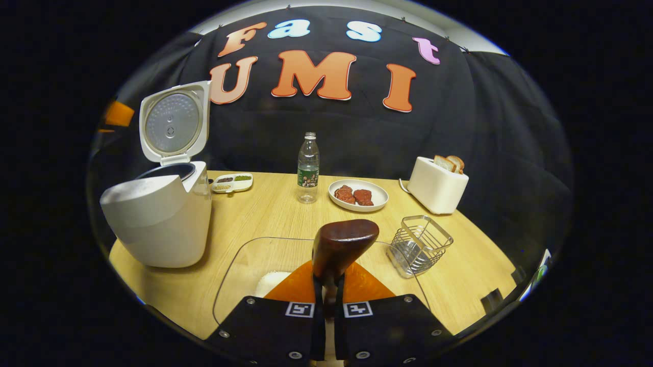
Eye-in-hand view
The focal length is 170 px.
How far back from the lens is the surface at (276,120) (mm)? 657
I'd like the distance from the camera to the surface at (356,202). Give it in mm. 505
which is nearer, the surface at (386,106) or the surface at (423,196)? surface at (423,196)
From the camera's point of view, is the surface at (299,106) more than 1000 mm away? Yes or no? no
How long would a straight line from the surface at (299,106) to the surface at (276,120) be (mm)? 124
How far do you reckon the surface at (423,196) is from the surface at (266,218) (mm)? 502
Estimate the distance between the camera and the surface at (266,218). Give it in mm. 399
